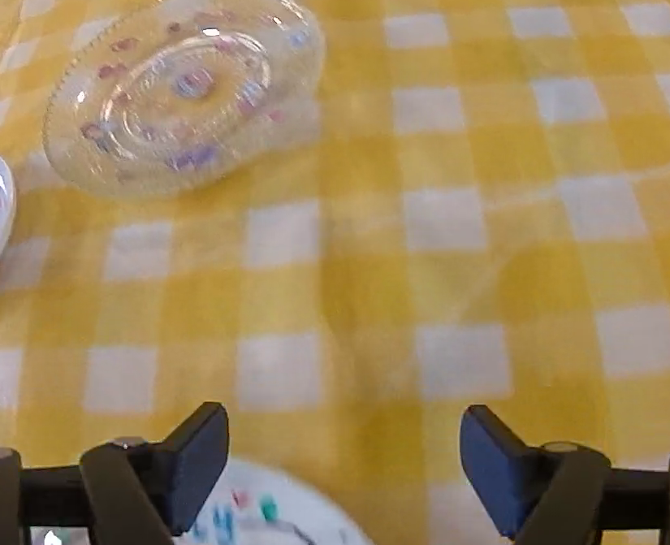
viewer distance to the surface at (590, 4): 11 inches
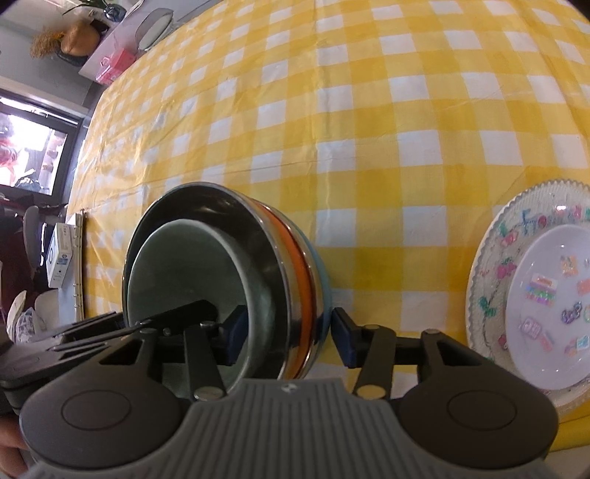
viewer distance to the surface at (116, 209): 14 inches
